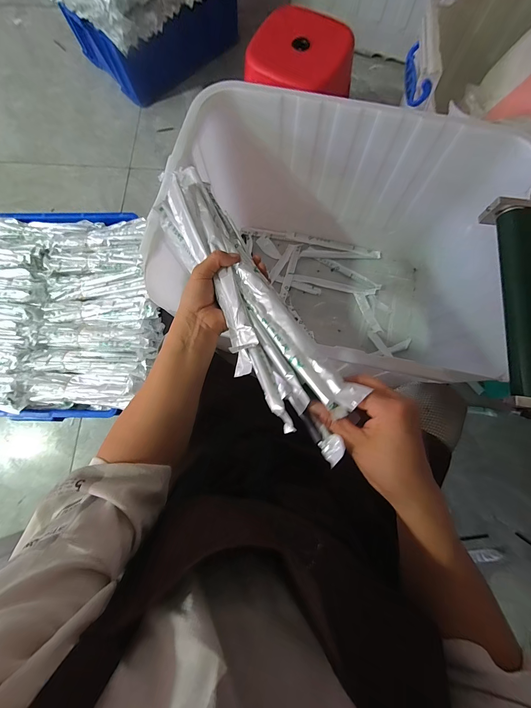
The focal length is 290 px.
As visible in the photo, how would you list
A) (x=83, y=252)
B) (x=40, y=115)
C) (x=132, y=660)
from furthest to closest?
(x=40, y=115) > (x=83, y=252) > (x=132, y=660)

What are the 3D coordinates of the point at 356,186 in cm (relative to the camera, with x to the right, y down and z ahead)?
(23.6, -43.5, 74.6)

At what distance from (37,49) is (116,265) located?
3.890 feet

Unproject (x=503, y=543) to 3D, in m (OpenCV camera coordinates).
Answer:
(0.641, 0.509, 0.773)

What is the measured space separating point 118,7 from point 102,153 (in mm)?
391

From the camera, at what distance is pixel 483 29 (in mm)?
787

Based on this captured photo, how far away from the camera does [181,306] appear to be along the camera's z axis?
332 mm

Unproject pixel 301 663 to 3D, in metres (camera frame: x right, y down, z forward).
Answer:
(0.021, 0.179, 0.166)

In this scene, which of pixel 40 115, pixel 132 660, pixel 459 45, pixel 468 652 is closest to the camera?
pixel 132 660

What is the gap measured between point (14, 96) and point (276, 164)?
3.761 ft

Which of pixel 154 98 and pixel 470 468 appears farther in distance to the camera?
pixel 154 98

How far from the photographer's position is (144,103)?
43.13 inches

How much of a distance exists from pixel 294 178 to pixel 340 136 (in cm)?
16.6

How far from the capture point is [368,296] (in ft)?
3.019

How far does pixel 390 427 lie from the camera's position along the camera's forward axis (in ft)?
0.751

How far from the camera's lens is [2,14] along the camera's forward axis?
45.15 inches

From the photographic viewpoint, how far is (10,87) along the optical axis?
1091mm

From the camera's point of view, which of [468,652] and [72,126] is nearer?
[468,652]

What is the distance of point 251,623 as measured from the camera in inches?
7.15

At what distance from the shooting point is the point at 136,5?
0.803m

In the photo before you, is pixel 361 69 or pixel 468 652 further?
pixel 361 69

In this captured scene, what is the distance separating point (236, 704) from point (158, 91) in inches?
61.30

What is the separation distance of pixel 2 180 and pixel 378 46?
4.740 ft
